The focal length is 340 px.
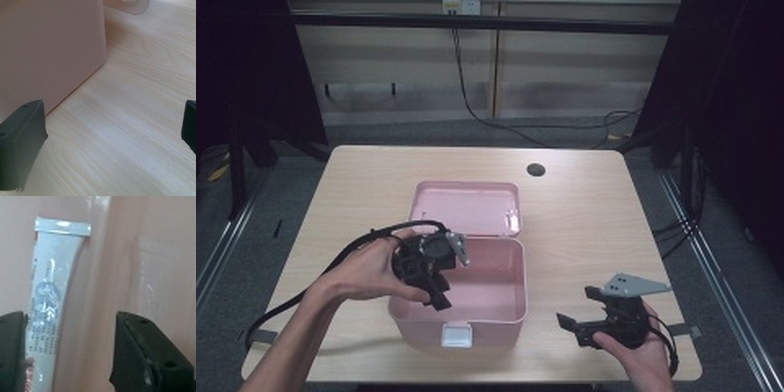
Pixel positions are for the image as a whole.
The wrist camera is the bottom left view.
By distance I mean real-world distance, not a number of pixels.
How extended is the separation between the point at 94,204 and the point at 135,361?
6.47 inches

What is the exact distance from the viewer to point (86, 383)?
21.9cm

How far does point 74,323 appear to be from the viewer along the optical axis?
8.81 inches

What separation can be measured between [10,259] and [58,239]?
0.03 m

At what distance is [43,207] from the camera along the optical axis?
224 millimetres

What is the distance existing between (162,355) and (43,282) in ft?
0.48

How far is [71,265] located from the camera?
0.735 ft

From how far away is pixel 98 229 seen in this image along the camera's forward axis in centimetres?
23.1

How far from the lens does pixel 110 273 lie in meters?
0.22

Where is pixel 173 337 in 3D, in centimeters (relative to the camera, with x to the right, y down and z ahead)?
(2.2, 1.3, 10.6)

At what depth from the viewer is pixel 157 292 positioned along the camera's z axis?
0.13m

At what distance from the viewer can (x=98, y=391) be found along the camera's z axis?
21.0cm

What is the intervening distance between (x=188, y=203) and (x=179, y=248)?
0.01 meters

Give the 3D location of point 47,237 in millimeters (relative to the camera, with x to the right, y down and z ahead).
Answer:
(-33, -36, 221)

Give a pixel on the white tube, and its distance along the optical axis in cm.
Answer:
[47,314], 21.7 cm
